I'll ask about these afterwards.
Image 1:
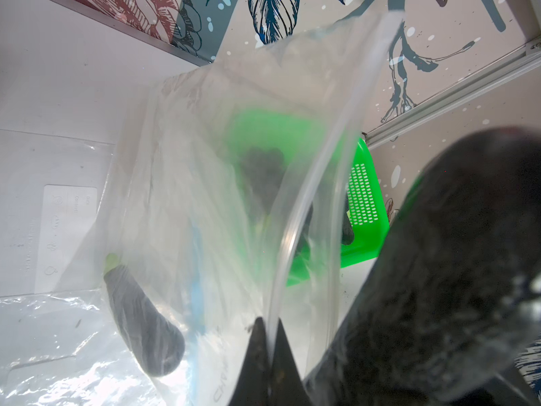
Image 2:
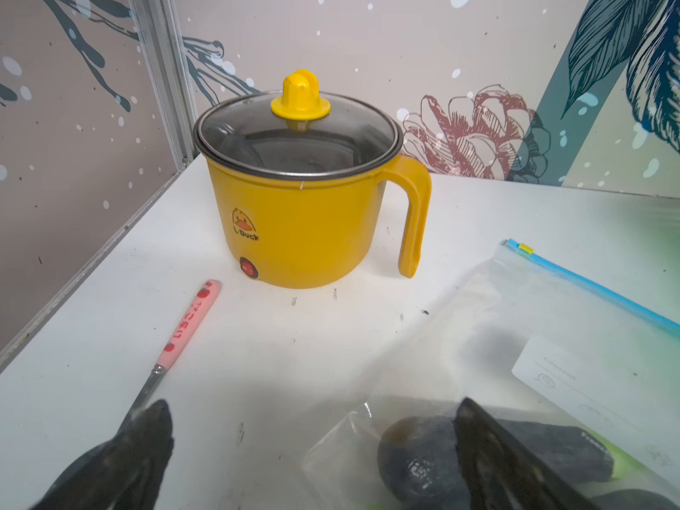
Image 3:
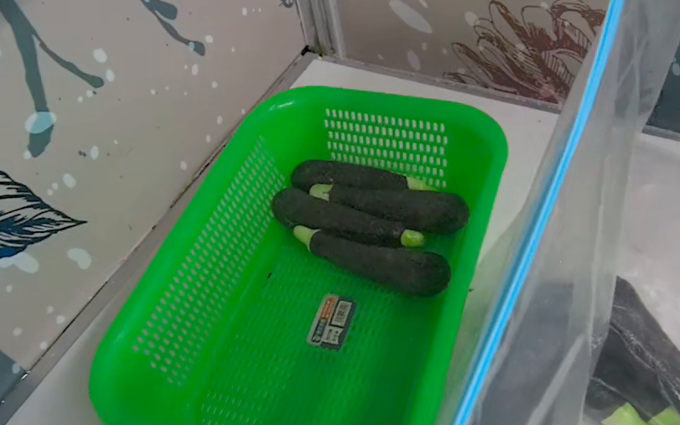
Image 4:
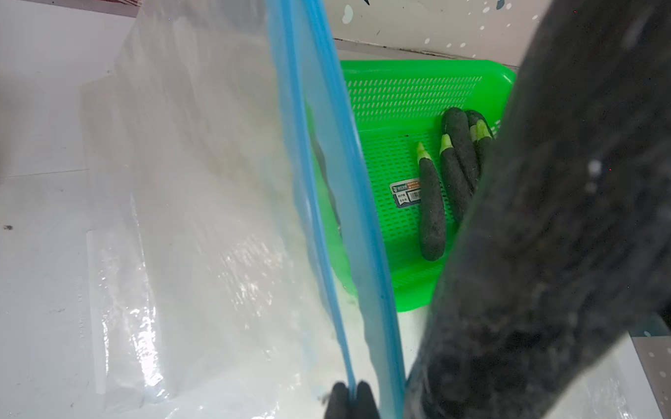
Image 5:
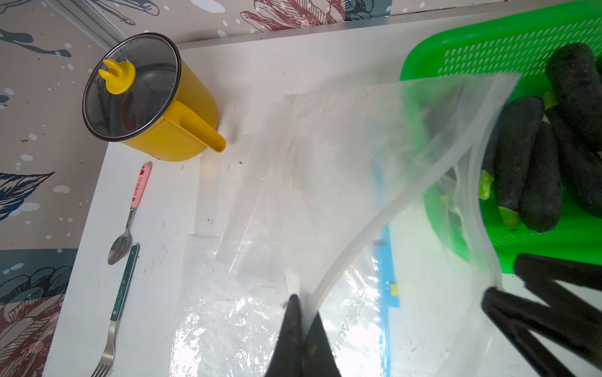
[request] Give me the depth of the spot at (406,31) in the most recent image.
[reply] About 386 millimeters.
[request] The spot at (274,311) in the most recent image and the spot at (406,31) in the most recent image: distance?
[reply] About 502 millimeters.
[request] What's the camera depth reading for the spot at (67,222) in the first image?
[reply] About 278 millimeters.
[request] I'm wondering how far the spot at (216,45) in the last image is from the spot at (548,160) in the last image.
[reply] About 602 millimeters.
